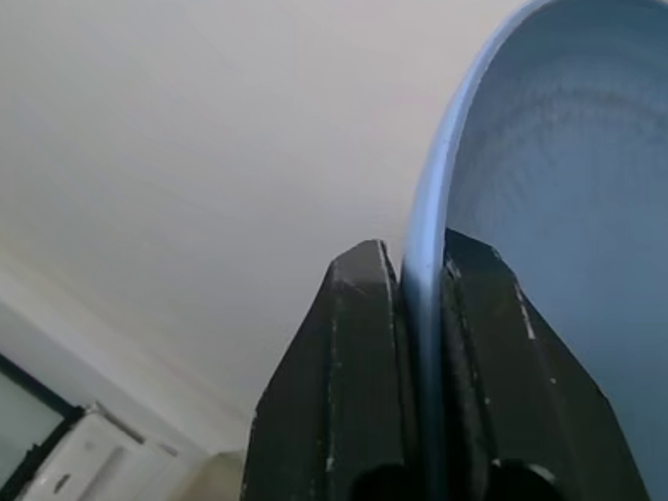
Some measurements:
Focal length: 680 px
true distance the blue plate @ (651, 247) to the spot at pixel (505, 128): 6.4 cm.
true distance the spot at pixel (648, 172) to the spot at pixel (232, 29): 75.9 cm.
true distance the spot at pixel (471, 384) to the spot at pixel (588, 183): 10.0 cm.
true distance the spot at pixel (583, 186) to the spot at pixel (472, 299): 9.0 cm.
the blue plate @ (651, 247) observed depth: 16.6 cm.
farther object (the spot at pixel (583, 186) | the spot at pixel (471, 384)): The spot at pixel (583, 186).
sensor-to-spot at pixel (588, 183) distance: 15.1 cm.
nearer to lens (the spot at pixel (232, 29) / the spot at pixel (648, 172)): The spot at pixel (648, 172).
